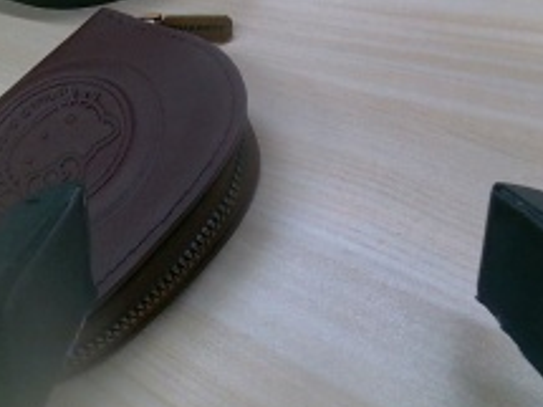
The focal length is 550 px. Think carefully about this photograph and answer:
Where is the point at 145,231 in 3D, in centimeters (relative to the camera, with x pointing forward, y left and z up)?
(12.9, 3.0, -0.7)

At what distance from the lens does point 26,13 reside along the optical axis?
0.23 metres

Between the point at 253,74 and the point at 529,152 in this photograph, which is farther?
the point at 253,74

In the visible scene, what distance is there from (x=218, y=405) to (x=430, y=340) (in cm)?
5.3

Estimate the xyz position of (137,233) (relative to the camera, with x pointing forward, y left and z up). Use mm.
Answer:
(130, 32, -7)

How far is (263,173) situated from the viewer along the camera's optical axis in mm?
164

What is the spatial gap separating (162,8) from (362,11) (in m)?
0.08

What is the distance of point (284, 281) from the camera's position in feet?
0.48

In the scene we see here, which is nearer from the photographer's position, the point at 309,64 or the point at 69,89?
the point at 69,89

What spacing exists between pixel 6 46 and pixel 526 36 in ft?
0.64

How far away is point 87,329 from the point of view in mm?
128

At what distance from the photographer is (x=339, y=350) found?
136mm

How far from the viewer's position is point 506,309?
0.10 metres

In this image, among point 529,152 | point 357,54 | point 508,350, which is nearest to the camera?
point 508,350

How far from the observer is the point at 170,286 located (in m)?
0.14

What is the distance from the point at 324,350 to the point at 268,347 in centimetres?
1.4

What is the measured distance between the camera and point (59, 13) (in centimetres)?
22.1

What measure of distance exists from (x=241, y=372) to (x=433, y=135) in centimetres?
8.4

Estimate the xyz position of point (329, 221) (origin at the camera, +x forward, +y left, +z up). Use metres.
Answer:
(0.153, -0.016, -0.005)

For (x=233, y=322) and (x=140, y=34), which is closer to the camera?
(x=233, y=322)

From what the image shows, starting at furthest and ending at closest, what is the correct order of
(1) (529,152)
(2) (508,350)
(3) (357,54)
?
(3) (357,54) → (1) (529,152) → (2) (508,350)

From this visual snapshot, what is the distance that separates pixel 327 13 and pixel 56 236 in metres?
0.14

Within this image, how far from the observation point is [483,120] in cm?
15.7
